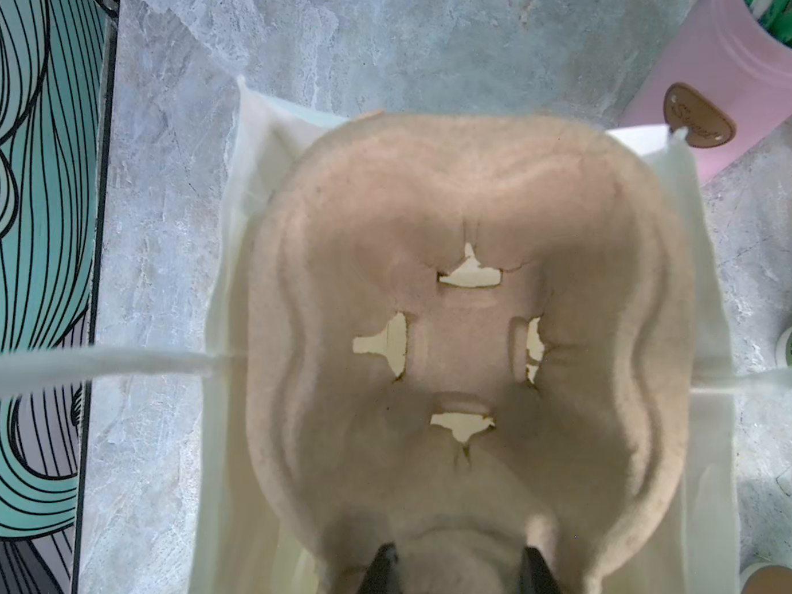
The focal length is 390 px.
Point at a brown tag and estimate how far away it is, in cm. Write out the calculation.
Position in the image: (691, 112)
Opposite edges: (666, 93), (723, 143)
Span in pixels = √((723 - 666)² + (143 - 93)²) = 76 px
True span ≈ 5.6 cm
Depth = focal length × true span / span in pixels = 390 × 5.6 / 76 = 28.7 cm
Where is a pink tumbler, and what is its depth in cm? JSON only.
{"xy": [725, 83], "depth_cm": 25.3}
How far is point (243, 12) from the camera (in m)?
0.389
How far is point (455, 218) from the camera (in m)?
0.105
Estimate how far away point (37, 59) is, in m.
0.361
